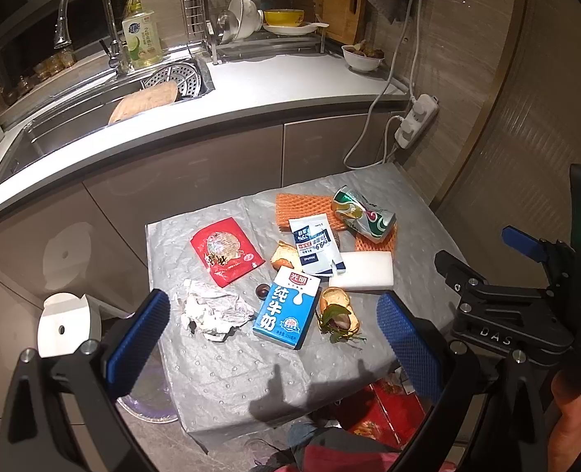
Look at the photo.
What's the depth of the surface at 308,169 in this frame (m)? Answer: 0.632m.
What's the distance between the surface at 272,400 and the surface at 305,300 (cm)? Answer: 15.4cm.
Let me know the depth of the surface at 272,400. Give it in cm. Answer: 30.3cm.
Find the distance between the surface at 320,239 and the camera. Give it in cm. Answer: 42.6cm.
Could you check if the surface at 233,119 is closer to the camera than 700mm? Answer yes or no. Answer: Yes.
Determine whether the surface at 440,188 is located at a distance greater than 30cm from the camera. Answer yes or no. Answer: Yes.
